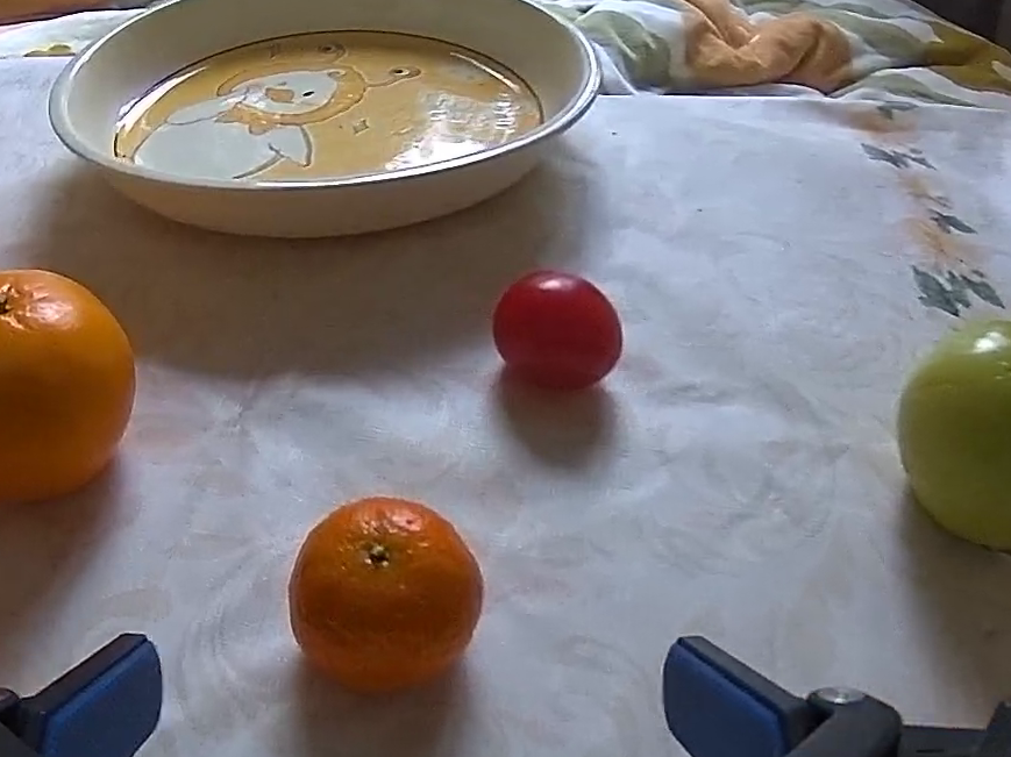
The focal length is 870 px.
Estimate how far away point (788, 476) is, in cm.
20.2
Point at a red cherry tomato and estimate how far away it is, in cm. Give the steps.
Position in the image: (553, 321)
Endpoints: (493, 330), (620, 330)
Span in pixels = 620 - 493 = 127 px
Real span ≈ 3.2 cm
Depth = focal length × real span / span in pixels = 870 × 3.2 / 127 = 21.9 cm
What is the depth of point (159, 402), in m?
0.220
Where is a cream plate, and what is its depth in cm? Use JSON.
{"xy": [287, 106], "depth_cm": 31.5}
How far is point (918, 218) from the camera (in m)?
0.280
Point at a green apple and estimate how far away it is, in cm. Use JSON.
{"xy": [991, 411], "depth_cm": 16.2}
